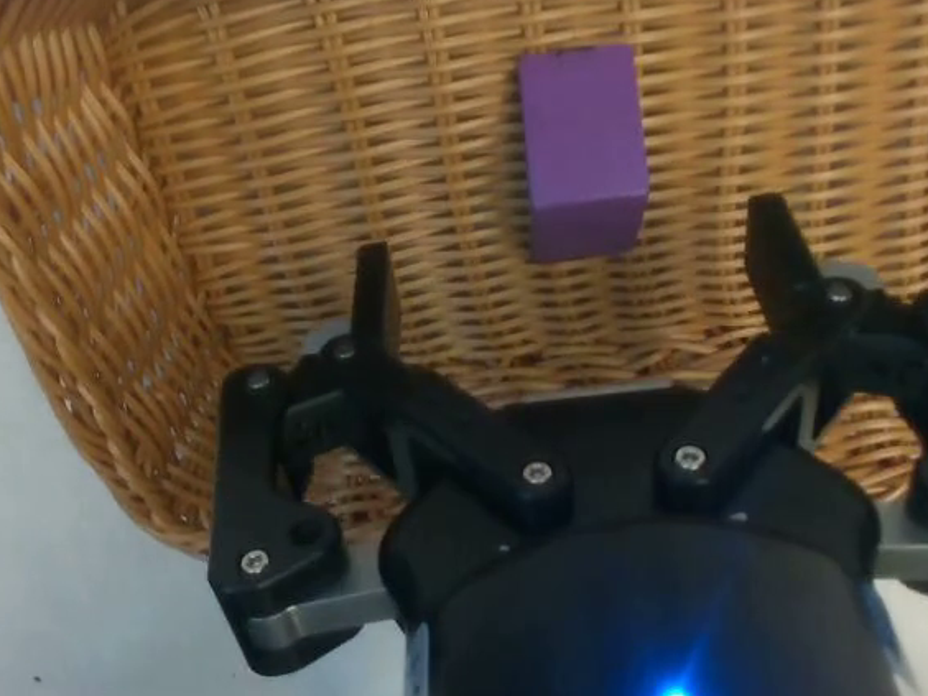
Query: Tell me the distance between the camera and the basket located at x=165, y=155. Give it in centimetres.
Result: around 28.4 cm
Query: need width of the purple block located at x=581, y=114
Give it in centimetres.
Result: around 2.9 cm
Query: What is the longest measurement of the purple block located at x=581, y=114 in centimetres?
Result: around 5.6 cm
